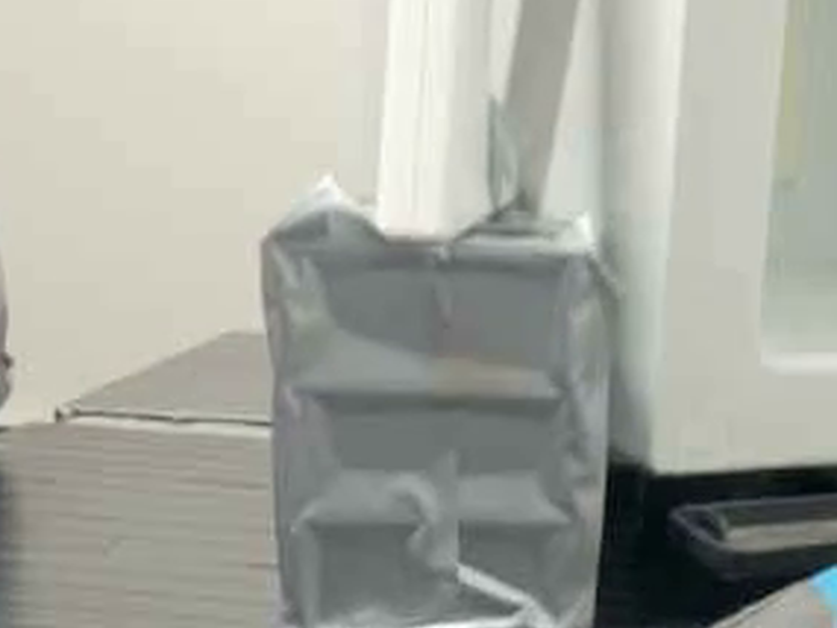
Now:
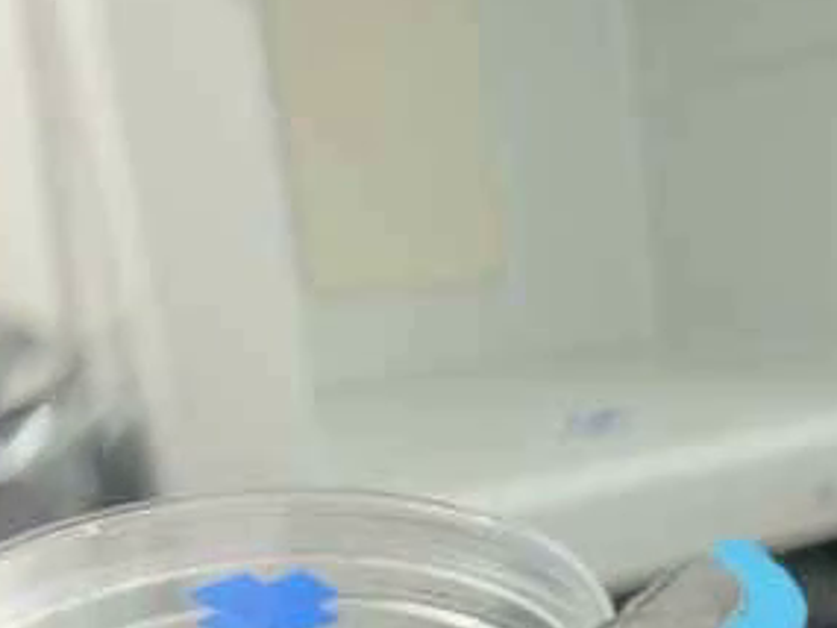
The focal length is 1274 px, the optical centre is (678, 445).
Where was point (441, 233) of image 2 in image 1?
hidden
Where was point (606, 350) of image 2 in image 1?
out of view
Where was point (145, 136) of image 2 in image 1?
out of view
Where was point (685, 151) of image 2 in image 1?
out of view
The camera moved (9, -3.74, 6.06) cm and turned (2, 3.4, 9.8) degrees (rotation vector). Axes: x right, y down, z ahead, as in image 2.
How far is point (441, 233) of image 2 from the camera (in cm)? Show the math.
Same point in image 1: hidden, so can't triangulate
Depth by eye ≈ 66.3 cm
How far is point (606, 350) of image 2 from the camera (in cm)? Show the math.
Same point in image 1: out of view, so can't triangulate
Depth by eye ≈ 70.1 cm
